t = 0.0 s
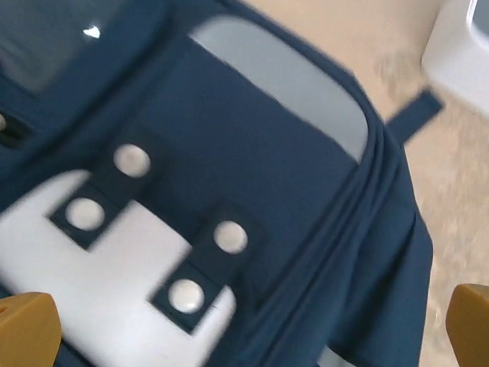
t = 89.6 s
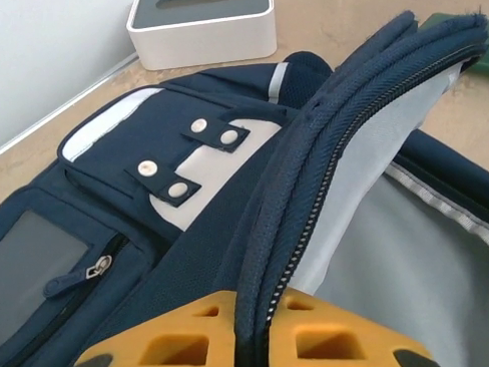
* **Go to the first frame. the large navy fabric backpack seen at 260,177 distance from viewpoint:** 0.199 m
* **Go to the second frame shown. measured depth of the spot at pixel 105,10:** 0.516 m
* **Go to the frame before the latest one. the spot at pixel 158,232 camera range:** 0.186 m
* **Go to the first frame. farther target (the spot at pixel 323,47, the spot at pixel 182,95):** The spot at pixel 323,47
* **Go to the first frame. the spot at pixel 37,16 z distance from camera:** 0.209 m
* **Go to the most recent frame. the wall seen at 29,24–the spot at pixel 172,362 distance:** 0.503 m
